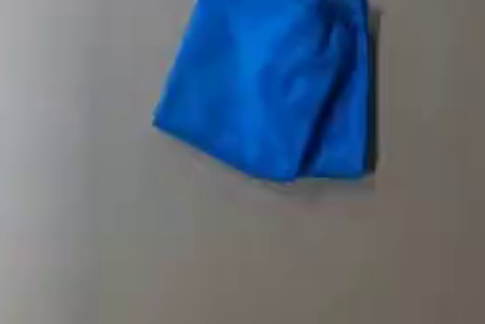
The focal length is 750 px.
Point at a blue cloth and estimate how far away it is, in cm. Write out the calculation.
Pixel: (274, 72)
Edge pixels: (178, 52), (376, 52)
Apparent size = 376 − 178 = 198 px
Actual size ≈ 14.8 cm
Distance = focal length × actual size ÷ apparent size = 750 × 14.8 ÷ 198 = 56.1 cm
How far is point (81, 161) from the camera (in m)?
0.59
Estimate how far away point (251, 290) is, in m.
0.61
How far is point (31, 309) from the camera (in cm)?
62.4
